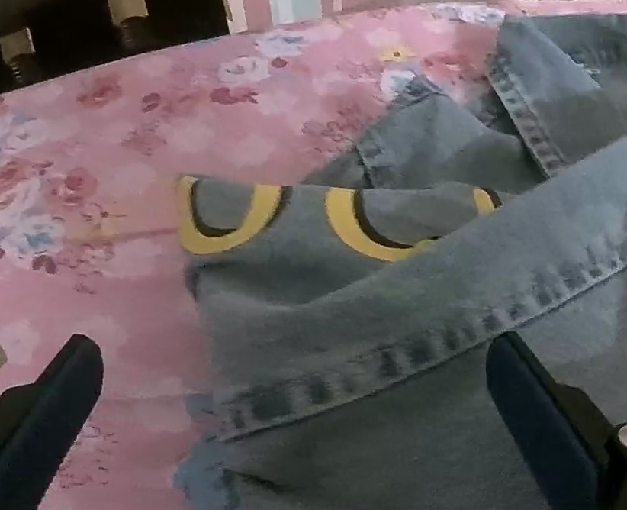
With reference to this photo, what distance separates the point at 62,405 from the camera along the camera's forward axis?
0.087 meters

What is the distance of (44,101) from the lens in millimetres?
294

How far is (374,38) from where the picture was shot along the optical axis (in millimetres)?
306

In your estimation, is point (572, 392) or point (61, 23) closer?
point (572, 392)

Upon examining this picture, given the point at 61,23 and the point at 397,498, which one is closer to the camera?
the point at 397,498

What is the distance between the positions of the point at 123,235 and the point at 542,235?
0.185 m

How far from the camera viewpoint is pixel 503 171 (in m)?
0.205

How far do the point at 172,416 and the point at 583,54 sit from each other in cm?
33.4

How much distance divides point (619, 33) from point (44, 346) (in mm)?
414

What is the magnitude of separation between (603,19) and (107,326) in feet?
1.228

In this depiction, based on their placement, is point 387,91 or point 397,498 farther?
point 387,91

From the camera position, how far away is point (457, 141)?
0.633ft

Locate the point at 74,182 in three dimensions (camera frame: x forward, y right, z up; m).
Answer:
(0.243, -0.137, 0.039)

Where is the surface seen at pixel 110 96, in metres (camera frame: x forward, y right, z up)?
(0.288, -0.139, 0.106)

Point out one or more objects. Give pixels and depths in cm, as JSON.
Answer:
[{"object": "jacket", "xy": [482, 330], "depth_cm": 13.3}, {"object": "pink floral bed", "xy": [1, 253], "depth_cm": 21.7}, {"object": "collar", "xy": [580, 85], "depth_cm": 21.4}]

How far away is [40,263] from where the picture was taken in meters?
0.212

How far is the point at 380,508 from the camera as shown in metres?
0.123

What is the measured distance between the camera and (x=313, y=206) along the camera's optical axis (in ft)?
0.538
